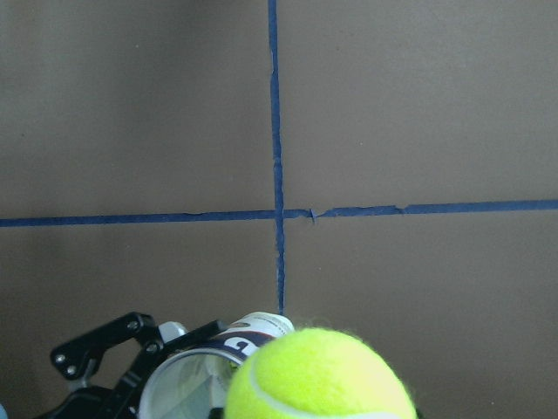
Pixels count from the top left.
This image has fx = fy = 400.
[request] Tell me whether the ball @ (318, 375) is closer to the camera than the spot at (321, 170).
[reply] yes
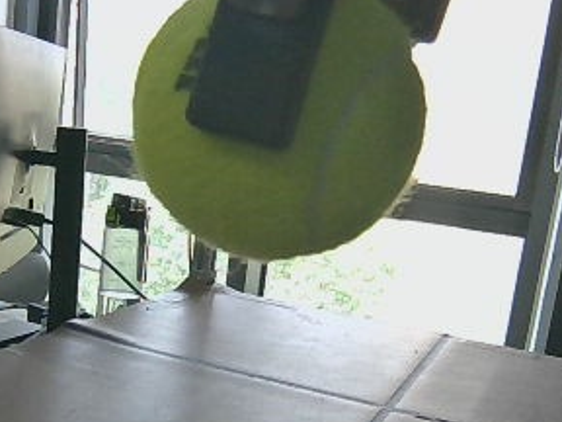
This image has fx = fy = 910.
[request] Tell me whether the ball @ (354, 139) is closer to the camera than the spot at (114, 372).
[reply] yes
